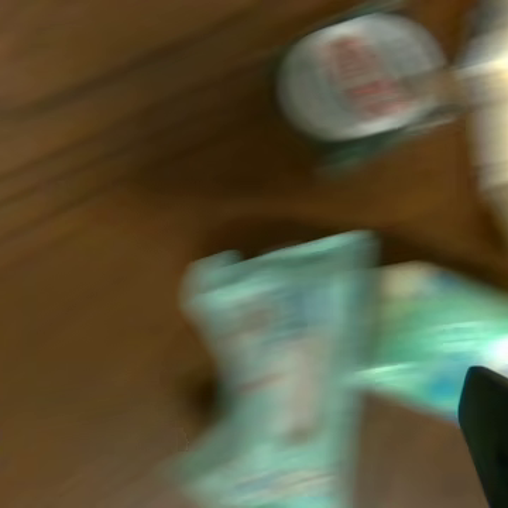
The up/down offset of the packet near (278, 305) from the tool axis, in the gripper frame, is 2.5 centimetres down.
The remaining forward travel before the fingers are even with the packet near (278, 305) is 8.8 centimetres.
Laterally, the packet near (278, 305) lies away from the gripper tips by 2.6 centimetres right.
